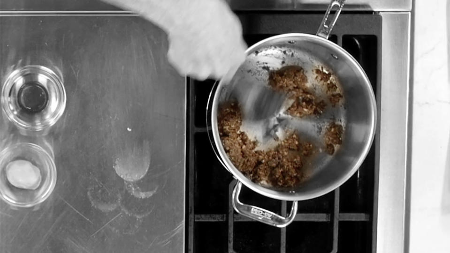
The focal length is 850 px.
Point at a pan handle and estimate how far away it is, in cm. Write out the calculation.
Pixel: (261, 211)
Endpoints: (232, 200), (292, 221)
Size in the image = sqrt((292 - 232)^2 + (221 - 200)^2) = 64 px
Actual size: about 10.1 cm
Distance from the camera = focal length * actual size / size in the image = 850 * 10.1 / 64 = 134.1 cm
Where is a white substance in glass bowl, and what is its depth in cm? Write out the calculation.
Pixel: (23, 174)
Endpoints: (6, 166), (40, 182)
Size in the image = sqrt((40 - 6)^2 + (182 - 166)^2) = 38 px
Actual size: about 6.3 cm
Distance from the camera = focal length * actual size / size in the image = 850 * 6.3 / 38 = 140.9 cm
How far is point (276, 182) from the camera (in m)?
1.381
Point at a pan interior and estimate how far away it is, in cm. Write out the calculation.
Pixel: (341, 114)
Endpoints: (285, 35), (337, 186)
Size in the image = sqrt((337 - 285)^2 + (186 - 35)^2) = 160 px
Actual size: about 26.0 cm
Distance from the camera = focal length * actual size / size in the image = 850 * 26.0 / 160 = 138.1 cm
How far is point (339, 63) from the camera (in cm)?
137.6
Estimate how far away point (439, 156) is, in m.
1.446
